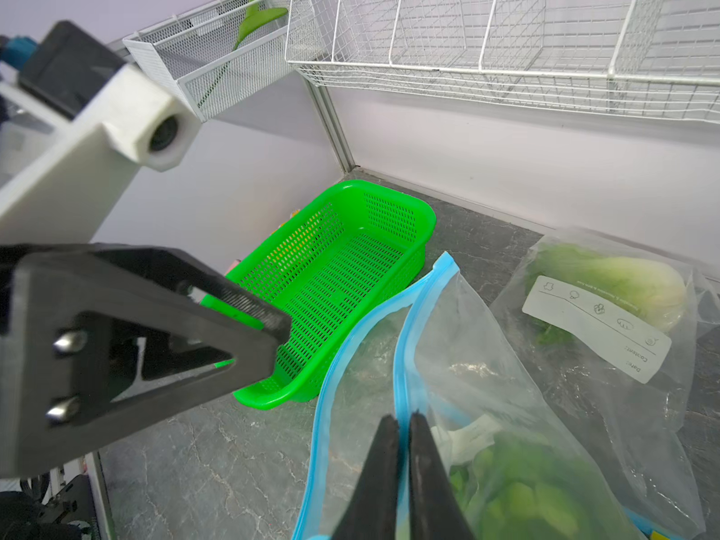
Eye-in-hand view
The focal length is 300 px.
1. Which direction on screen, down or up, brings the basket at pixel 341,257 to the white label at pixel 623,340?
Down
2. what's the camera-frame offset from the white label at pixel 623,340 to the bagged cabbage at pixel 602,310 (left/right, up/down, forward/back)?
Left by 0.9 cm, then up by 2.6 cm, then forward by 1.8 cm
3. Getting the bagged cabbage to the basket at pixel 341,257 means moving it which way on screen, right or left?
Left
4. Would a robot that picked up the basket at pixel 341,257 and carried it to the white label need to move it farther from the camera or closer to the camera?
Closer
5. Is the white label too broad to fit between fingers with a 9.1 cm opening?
No
